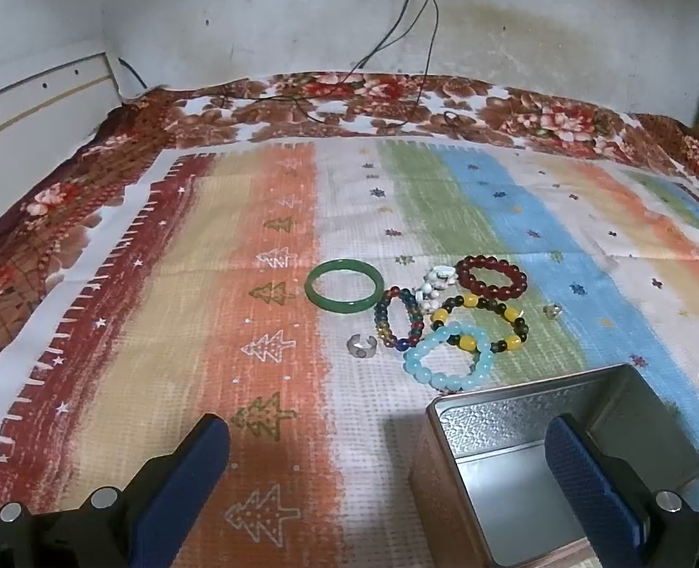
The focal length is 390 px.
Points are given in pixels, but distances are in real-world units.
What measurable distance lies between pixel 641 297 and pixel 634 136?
0.905 meters

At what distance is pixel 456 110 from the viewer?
93.9 centimetres

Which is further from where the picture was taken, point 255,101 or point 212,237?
point 255,101

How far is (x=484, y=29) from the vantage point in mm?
949

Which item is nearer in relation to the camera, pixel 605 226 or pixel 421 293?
pixel 421 293

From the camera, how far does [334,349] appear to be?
0.301m

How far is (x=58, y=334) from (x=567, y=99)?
1.331 m

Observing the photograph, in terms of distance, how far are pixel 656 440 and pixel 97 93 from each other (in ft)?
4.339

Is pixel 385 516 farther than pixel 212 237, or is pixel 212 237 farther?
pixel 212 237

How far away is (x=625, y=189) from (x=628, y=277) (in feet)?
1.343

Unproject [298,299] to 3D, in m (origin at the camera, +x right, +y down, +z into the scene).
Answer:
(-0.046, 0.014, 0.352)

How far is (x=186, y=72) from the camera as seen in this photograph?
3.337 feet

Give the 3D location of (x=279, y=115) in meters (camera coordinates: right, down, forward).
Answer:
(-0.169, -0.395, 0.848)

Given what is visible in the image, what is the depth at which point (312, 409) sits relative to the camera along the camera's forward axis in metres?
0.251

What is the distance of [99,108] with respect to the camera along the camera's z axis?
0.872m

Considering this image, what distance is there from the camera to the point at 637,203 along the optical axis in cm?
60.8

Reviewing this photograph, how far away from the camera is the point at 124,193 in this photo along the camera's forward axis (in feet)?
1.814
